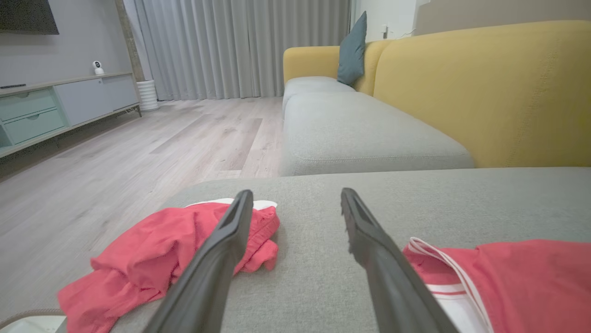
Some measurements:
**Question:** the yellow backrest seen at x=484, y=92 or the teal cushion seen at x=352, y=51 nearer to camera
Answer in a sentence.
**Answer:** Depth-wise, of the yellow backrest seen at x=484, y=92 and the teal cushion seen at x=352, y=51, the nearer is the yellow backrest.

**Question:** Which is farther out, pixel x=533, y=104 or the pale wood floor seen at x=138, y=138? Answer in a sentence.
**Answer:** Measured from the camera, the farther of pixel x=533, y=104 and the pale wood floor seen at x=138, y=138 is the pale wood floor seen at x=138, y=138.

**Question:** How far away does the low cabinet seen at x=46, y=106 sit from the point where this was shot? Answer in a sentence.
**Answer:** The camera is separated from the low cabinet seen at x=46, y=106 by 1.544 m.

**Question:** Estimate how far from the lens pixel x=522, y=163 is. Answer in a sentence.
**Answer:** From the viewpoint of this photo, pixel x=522, y=163 is 0.582 m away.

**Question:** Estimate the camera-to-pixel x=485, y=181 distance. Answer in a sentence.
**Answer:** From where the picture was taken, pixel x=485, y=181 is about 0.403 m away.

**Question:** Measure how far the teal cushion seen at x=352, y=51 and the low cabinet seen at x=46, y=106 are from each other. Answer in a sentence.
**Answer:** Taking depth into account, the teal cushion seen at x=352, y=51 and the low cabinet seen at x=46, y=106 are 2.305 m apart.

